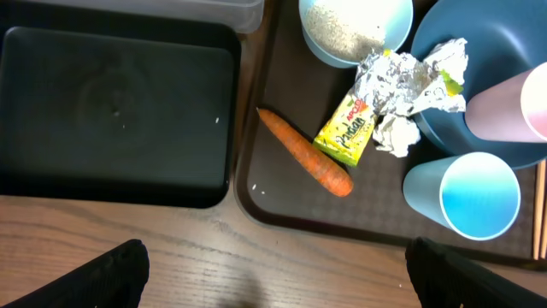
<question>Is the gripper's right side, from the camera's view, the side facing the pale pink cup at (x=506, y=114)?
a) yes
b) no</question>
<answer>a</answer>
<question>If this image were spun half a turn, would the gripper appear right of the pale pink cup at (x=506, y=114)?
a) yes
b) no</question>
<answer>a</answer>
